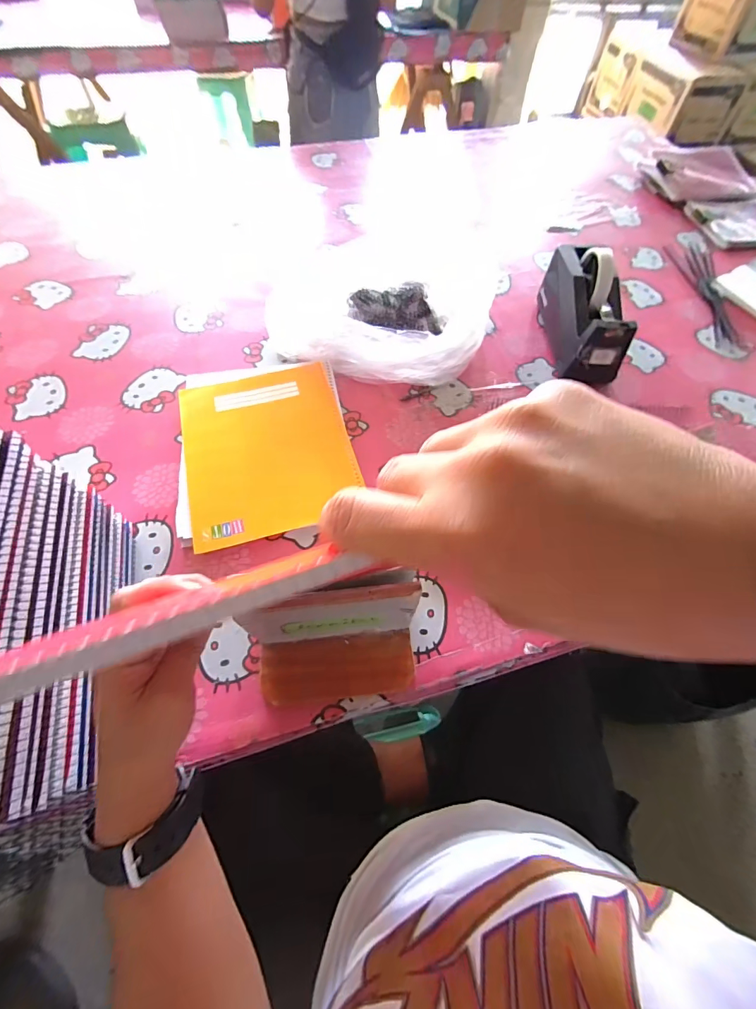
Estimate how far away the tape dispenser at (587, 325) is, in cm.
59.0
